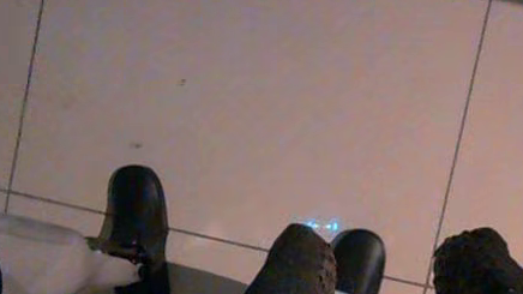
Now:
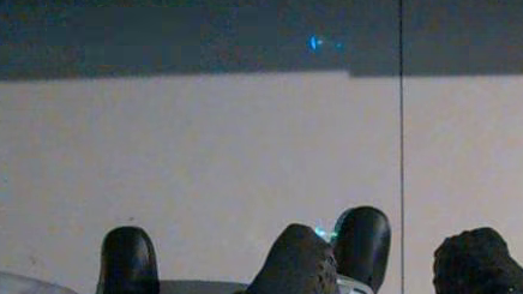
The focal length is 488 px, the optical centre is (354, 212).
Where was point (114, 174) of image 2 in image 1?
[171, 42]
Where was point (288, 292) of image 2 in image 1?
on the gripper
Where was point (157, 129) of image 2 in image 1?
[226, 5]
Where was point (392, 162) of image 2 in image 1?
[458, 91]
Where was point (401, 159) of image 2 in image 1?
[468, 89]
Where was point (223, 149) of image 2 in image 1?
[290, 41]
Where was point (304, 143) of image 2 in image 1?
[373, 52]
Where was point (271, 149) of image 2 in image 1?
[339, 51]
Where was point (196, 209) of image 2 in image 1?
[248, 95]
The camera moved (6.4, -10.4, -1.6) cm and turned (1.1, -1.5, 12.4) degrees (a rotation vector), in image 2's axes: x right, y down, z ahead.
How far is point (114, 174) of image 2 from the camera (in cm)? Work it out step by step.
Same point in image 1: (171, 42)
Lens distortion: small
Corrected for the turn = (171, 42) rotated by (-1.1, 1.5, -12.4) degrees = (156, 95)
Shift in y = 95 - 174 = -79 px
Pixels from centre = 95 - 212 = -117 px
Depth = (focal length × move down - pixels from centre × move ahead) / shift = (488 × (-10.4) - (-117) × (-1.6)) / (-79) = (-5075.2 - 187.2) / (-79) = -5262.4 / (-79) = 66.6 cm
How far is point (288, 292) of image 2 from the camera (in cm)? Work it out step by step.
Same point in image 1: it moves with the camera, so can't triangulate
Depth by eye ≈ 7.5 cm
